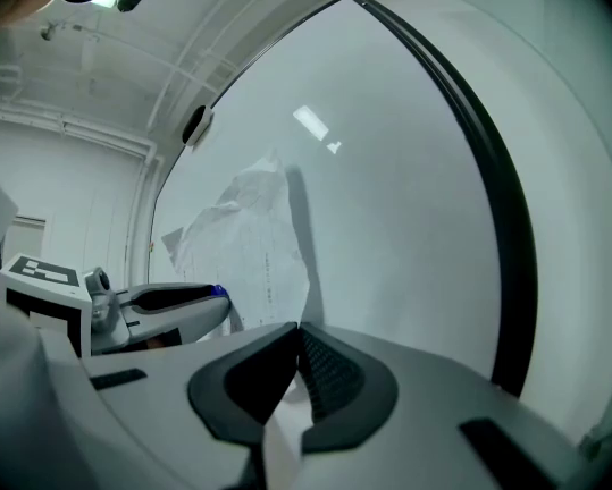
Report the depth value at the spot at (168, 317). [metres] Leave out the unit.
0.112

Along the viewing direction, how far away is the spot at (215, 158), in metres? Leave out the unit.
0.243

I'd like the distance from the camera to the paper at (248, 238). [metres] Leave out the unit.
0.163

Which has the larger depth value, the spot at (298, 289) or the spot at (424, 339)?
spot at (298, 289)

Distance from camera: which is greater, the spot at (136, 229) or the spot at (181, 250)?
spot at (136, 229)

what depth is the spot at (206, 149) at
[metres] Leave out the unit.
0.282

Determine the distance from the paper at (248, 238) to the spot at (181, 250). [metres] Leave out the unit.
0.189

